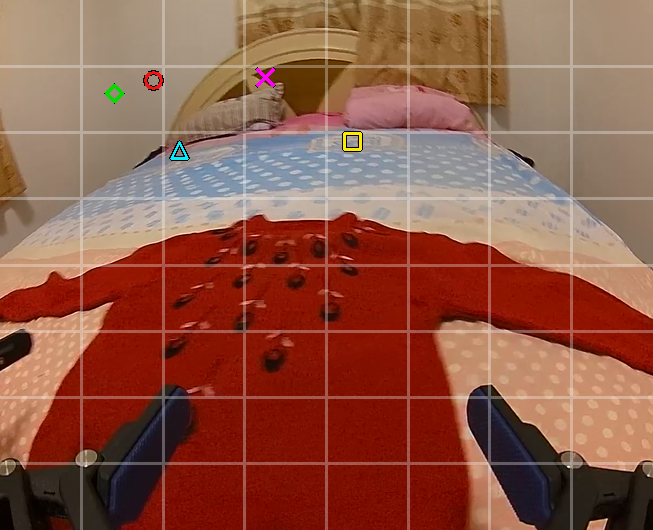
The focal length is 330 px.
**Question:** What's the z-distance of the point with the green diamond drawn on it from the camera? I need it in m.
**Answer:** 1.79 metres

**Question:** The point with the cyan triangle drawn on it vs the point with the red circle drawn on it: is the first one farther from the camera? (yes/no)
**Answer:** no

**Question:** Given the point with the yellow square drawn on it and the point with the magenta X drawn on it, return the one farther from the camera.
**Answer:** the point with the magenta X drawn on it

